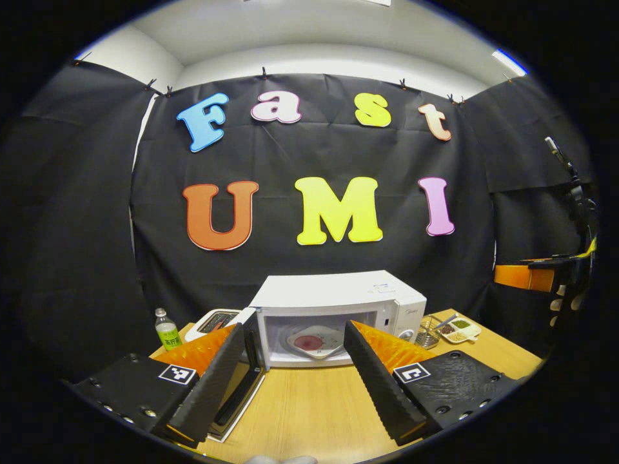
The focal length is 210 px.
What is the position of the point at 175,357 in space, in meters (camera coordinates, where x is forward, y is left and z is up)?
(0.075, 0.073, -0.079)

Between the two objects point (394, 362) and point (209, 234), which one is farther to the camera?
point (209, 234)

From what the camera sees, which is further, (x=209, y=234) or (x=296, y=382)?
(x=209, y=234)

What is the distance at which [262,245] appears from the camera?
73.4 cm

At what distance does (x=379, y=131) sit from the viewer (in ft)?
2.585

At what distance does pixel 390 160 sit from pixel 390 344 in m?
0.872

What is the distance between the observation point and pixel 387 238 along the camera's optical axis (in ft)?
2.545

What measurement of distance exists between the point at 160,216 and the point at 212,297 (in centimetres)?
41.2

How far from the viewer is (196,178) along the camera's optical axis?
0.695 meters

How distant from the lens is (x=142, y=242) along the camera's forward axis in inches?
24.37

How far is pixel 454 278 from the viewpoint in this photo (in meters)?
0.757

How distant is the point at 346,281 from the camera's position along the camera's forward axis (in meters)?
0.538

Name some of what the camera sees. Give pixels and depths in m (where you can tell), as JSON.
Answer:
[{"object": "white microwave", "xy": [339, 299], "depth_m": 0.416}, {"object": "white appliance", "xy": [213, 320], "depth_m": 0.444}, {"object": "green-labelled bottle", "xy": [167, 330], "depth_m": 0.366}, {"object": "wooden table", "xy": [313, 412]}, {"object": "small wire basket", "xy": [428, 335]}]

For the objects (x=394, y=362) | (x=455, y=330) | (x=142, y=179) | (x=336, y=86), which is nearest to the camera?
(x=394, y=362)

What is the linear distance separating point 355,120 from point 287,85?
0.383m

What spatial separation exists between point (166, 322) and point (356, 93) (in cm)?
125.2

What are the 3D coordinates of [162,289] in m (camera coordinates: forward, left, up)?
(0.655, 0.595, -0.267)

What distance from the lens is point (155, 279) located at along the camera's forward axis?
0.643m
